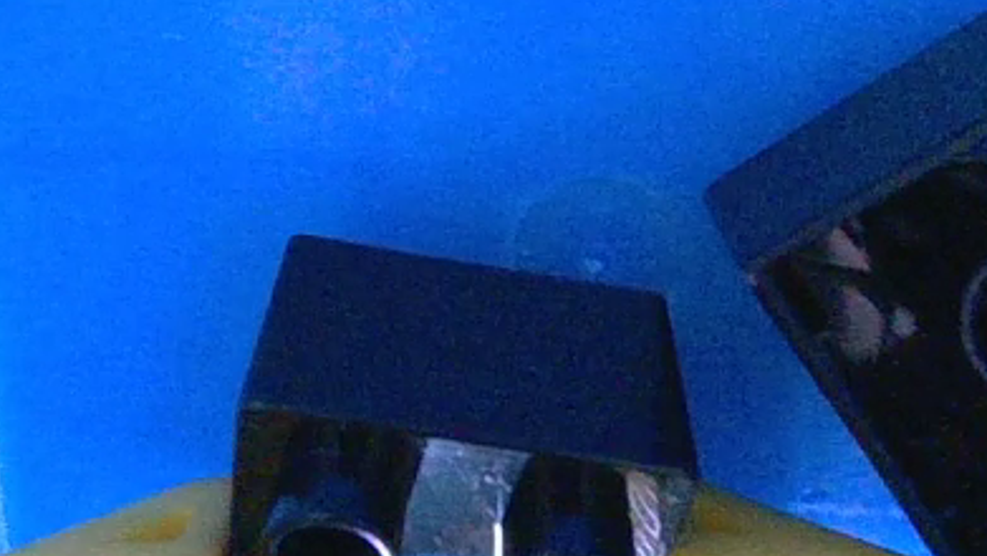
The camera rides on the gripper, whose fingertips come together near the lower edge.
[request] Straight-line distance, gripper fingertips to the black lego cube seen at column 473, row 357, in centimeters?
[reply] 2.7 cm.
